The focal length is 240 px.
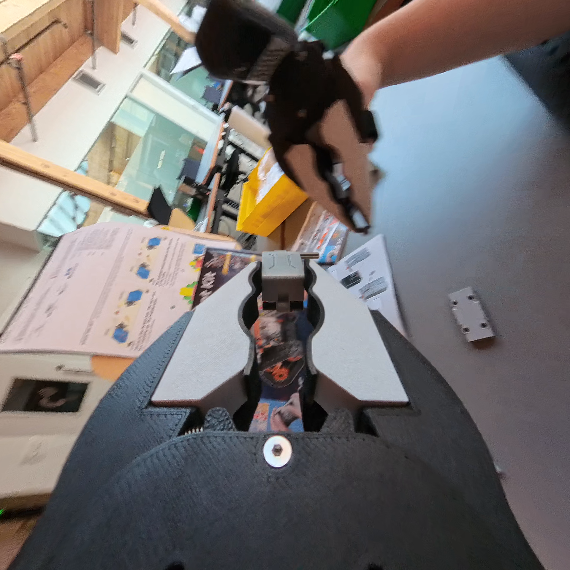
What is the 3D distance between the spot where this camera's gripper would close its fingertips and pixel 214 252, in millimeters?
341

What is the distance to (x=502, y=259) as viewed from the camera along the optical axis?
0.833ft

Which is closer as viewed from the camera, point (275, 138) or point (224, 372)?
point (224, 372)

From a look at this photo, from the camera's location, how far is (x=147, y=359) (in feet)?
0.247

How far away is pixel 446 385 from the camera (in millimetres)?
68

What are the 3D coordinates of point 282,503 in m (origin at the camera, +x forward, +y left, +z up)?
(0.043, 0.000, -0.039)

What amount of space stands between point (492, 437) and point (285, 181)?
56.9 cm

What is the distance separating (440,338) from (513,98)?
0.304m

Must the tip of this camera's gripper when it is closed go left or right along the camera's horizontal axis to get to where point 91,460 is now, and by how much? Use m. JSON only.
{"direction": "left", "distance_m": 0.042}

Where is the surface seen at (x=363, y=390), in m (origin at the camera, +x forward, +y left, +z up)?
(0.066, -0.022, -0.029)

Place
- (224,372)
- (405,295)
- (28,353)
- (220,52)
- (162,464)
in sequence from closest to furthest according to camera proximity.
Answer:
(162,464), (224,372), (220,52), (405,295), (28,353)

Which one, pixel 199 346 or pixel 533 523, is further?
pixel 533 523

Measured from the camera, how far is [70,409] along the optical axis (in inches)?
127.76

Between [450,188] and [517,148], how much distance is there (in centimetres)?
7.0

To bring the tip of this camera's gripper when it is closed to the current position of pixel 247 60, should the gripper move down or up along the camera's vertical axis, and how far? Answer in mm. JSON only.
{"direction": "up", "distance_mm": 151}

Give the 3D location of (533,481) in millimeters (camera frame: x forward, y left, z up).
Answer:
(195, -203, -160)

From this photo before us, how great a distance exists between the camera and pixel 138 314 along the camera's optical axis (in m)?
0.465

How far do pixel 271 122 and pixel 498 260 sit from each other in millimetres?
276

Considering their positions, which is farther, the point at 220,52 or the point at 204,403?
the point at 220,52

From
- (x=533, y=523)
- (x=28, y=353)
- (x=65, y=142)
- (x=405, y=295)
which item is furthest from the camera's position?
(x=65, y=142)

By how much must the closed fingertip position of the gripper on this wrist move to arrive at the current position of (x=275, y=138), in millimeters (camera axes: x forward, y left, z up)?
(78, 9, 127)

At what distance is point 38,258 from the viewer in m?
3.715

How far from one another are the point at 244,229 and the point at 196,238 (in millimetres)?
209

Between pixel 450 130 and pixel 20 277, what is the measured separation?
16.905ft

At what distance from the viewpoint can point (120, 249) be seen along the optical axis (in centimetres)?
50.8

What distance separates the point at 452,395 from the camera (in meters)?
0.064

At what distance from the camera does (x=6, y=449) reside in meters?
2.860
